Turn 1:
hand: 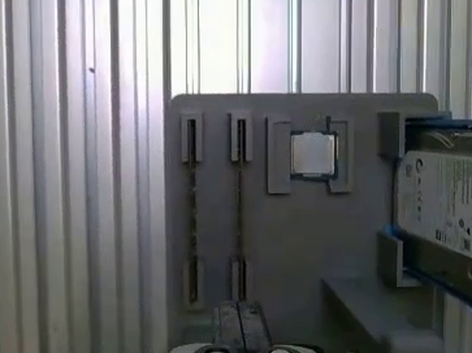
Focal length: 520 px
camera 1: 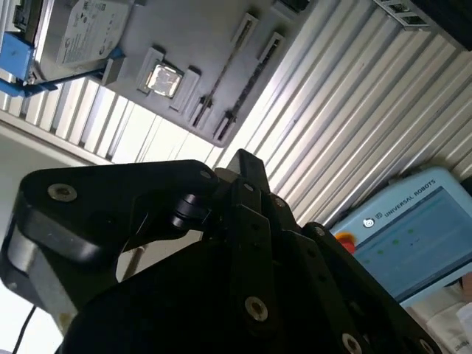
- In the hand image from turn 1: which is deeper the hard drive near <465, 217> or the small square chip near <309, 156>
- the small square chip
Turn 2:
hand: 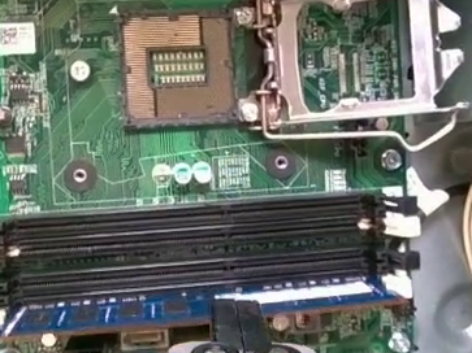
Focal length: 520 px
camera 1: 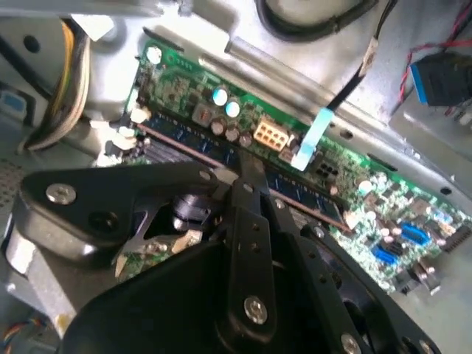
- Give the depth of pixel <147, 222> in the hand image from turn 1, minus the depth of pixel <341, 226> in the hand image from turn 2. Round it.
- 8 inches
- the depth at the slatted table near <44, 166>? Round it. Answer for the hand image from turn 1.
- 15 inches
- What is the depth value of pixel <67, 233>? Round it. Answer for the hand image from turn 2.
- 7 inches
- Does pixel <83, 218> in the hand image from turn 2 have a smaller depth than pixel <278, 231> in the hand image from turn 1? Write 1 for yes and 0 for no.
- 1
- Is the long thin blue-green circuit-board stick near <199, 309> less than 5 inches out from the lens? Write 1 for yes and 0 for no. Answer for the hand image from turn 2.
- 0
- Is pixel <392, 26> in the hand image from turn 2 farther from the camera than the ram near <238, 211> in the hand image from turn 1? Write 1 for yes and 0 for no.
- 0
